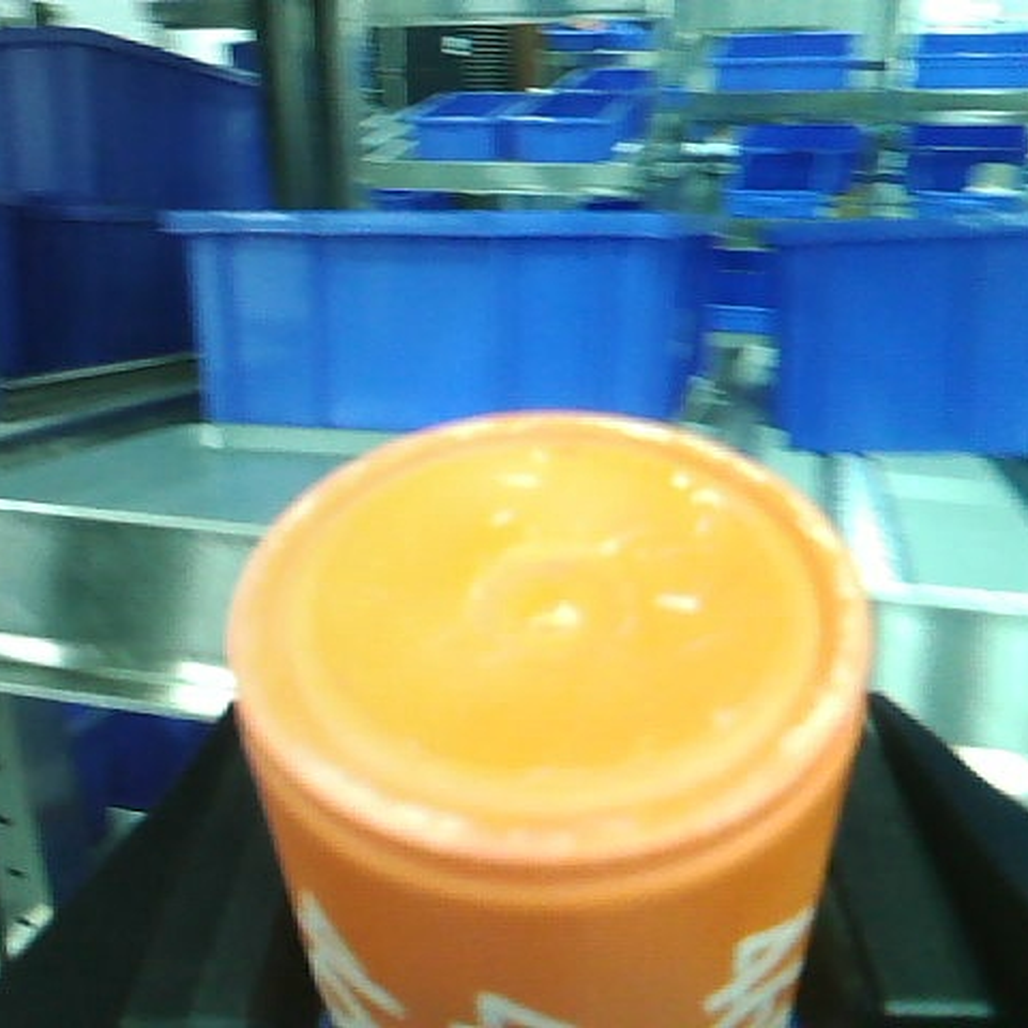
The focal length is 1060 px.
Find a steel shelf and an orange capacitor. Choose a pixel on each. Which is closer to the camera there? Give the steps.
Steel shelf: pixel (52, 566), depth ≈ 51.1 cm
Orange capacitor: pixel (547, 645), depth ≈ 7.8 cm
Comparison: 7.8 < 51.1
Closer to the camera: orange capacitor
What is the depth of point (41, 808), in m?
0.783
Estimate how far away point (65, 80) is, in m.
0.925
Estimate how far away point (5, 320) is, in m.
0.950
